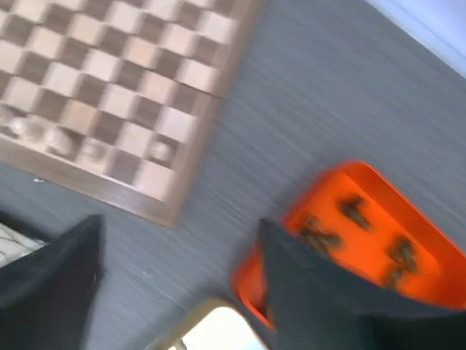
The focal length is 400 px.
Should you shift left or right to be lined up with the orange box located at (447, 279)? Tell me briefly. Confirmed: right.
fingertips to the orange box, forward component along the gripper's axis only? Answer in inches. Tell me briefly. That'd be 4.3 in.
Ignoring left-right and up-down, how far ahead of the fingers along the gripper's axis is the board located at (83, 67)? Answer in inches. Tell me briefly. Around 10.3 in to go.
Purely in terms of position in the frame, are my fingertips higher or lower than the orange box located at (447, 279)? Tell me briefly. In the frame, the fingertips appear higher than the orange box located at (447, 279).
